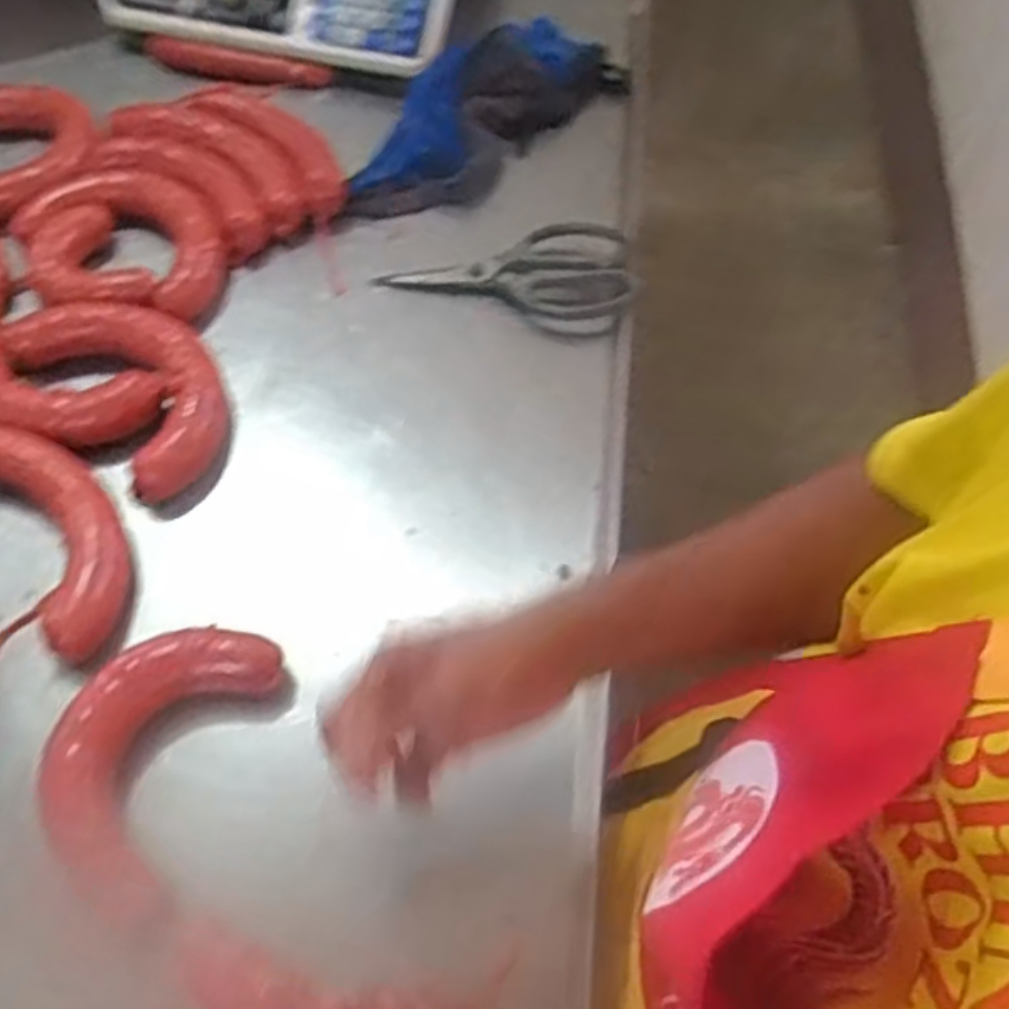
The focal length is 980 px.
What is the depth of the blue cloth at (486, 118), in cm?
86.6
